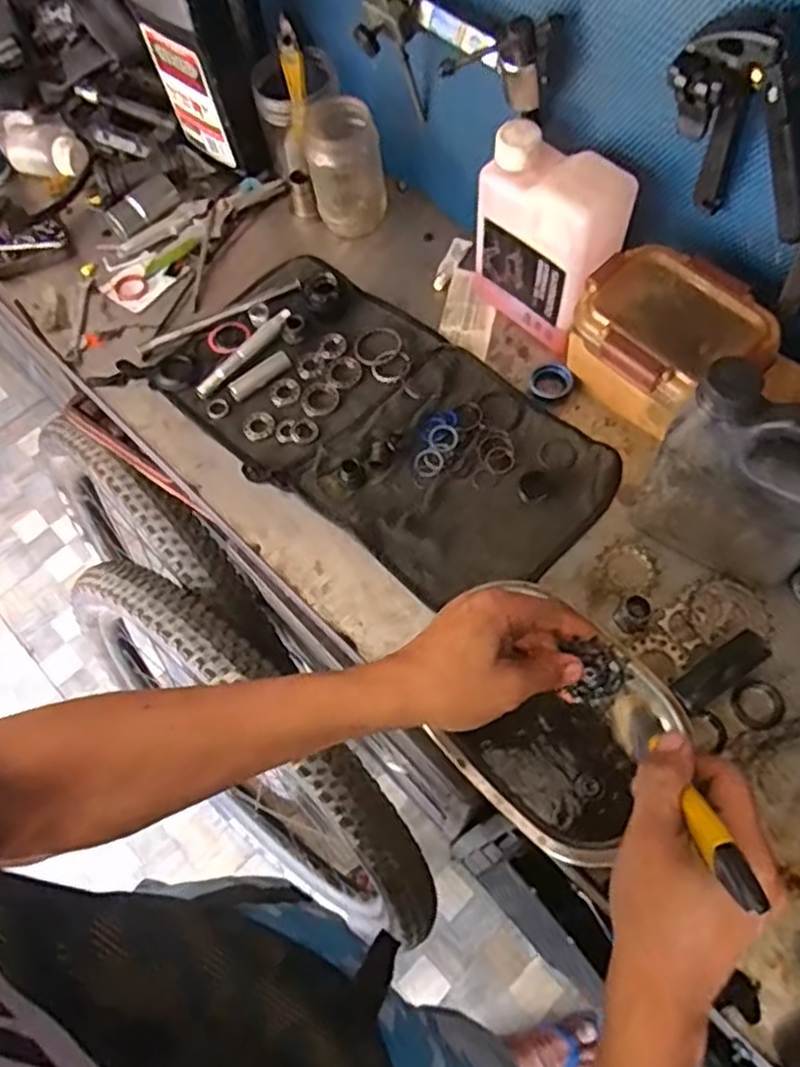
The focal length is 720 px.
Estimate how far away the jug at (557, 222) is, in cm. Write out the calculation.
Opposite edges: (592, 150), (509, 319)
Physical size ~ 17.0 cm
Apparent size = sqrt((592 - 509)**2 + (319 - 150)**2) = 188 px
Depth = focal length * physical size / apparent size = 720 * 17.0 / 188 = 65.1 cm
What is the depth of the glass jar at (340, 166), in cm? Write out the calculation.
Opposite edges: (332, 96), (358, 238)
Physical size ~ 15.1 cm
Apparent size = sqrt((358 - 332)**2 + (238 - 96)**2) = 144 px
Depth = focal length * physical size / apparent size = 720 * 15.1 / 144 = 75.5 cm
